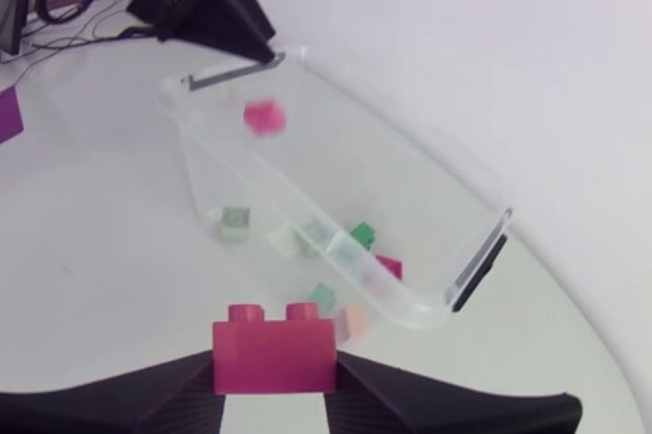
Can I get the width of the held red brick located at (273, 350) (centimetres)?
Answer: around 2 centimetres
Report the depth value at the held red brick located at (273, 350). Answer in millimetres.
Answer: around 88 millimetres
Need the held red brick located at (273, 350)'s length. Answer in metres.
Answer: around 0.03 metres
